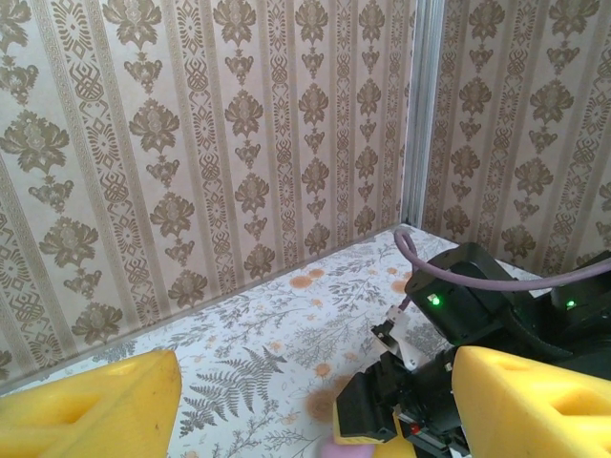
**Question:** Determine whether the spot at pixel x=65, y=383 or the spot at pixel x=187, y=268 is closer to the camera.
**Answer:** The spot at pixel x=65, y=383.

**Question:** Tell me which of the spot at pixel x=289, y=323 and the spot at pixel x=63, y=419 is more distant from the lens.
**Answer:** The spot at pixel x=289, y=323.

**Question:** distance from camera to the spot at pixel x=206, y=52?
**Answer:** ~20.9 in.

